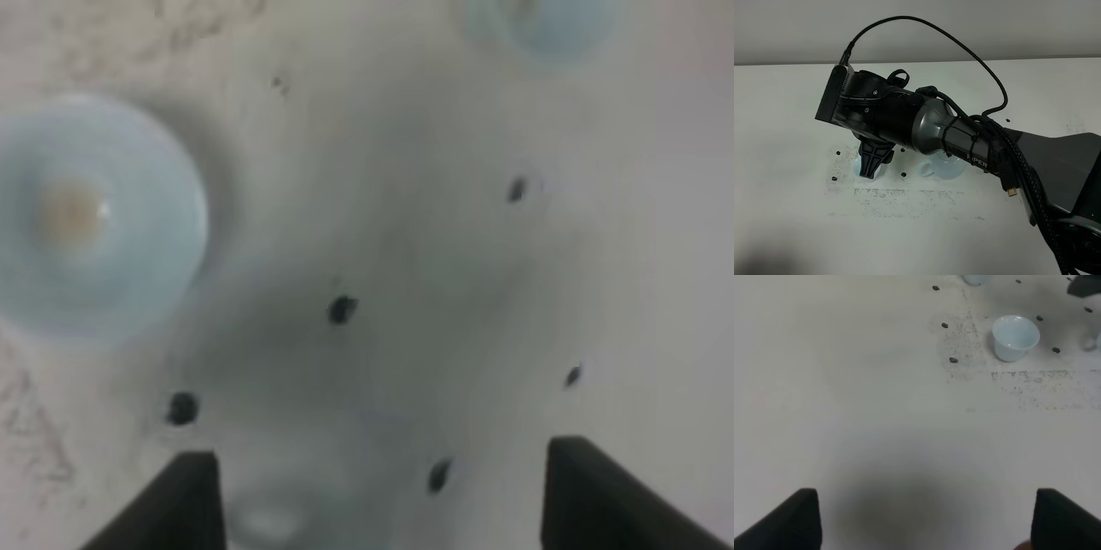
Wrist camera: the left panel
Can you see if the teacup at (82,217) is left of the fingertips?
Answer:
Yep
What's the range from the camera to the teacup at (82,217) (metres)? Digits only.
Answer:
0.198
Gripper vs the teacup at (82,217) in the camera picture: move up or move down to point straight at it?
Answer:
up
